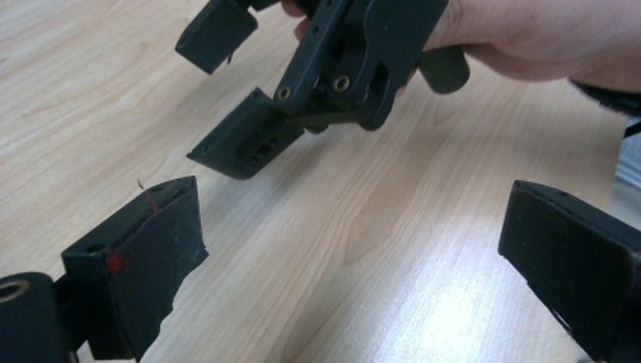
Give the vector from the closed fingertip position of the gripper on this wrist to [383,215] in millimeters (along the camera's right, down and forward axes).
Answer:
(29, 13, 89)

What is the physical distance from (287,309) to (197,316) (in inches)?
1.79

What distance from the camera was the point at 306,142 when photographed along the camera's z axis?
0.738 ft

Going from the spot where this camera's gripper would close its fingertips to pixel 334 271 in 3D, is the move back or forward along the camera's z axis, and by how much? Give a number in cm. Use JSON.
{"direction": "forward", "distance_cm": 6.9}

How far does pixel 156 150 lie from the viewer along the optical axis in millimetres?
210

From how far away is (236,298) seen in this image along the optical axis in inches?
6.71

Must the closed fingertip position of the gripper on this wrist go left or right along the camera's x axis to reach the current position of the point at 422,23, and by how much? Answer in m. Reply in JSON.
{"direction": "right", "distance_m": 0.024}

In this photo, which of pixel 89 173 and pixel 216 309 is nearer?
pixel 216 309

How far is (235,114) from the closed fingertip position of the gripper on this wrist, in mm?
51

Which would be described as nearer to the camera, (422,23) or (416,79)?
(422,23)

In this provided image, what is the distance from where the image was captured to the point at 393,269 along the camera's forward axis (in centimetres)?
18.7

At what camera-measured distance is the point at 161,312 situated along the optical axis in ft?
0.24

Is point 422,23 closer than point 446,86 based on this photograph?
Yes

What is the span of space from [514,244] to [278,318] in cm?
12.0

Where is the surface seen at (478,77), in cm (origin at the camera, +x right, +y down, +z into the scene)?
(13.3, -8.8, 27.6)

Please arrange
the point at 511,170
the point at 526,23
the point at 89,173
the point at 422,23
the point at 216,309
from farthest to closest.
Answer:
the point at 511,170
the point at 89,173
the point at 216,309
the point at 526,23
the point at 422,23

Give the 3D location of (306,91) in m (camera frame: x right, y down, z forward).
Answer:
(-0.005, -0.029, 0.106)

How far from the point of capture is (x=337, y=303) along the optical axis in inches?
6.87

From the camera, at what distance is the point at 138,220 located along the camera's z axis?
0.222ft

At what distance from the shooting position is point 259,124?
0.12 m

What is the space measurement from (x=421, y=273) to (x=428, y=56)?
0.12 metres

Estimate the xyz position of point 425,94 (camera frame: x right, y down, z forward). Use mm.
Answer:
(83, -69, 260)

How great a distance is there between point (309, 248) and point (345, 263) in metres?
0.02

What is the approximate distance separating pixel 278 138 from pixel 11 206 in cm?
17.3

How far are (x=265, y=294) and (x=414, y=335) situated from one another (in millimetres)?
81

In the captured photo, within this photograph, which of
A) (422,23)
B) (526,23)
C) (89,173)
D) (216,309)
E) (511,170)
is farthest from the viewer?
(511,170)

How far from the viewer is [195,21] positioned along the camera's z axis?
0.17 meters
